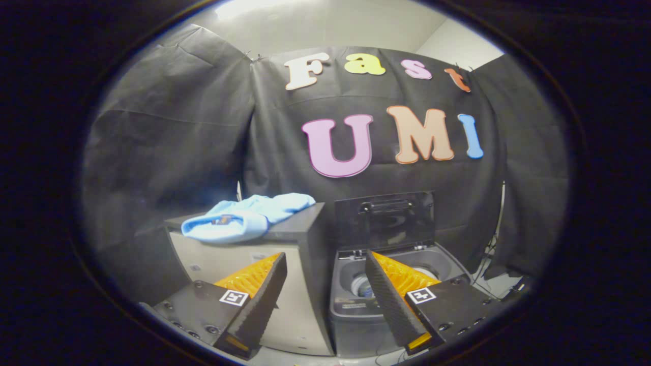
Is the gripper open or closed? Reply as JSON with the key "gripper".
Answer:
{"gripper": "open"}
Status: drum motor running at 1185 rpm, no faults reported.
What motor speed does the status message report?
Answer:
1185 rpm
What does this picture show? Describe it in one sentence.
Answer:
A fisheye view past two gripper fingers shows a light blue cloth on a cabinet beside an open-topped machine, with colourful letters on a black curtain behind.
Which sits in front relative to the camera, the spot at pixel (216, 142) or the cabinet at pixel (295, 228)?
Answer:
Checking the spot at pixel (216, 142) against the cabinet at pixel (295, 228), the one with less depth is the cabinet at pixel (295, 228).
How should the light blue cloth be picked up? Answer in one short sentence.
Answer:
Pinch a raised fold of the fabric firmly and lift it slowly so it doesn't slip.
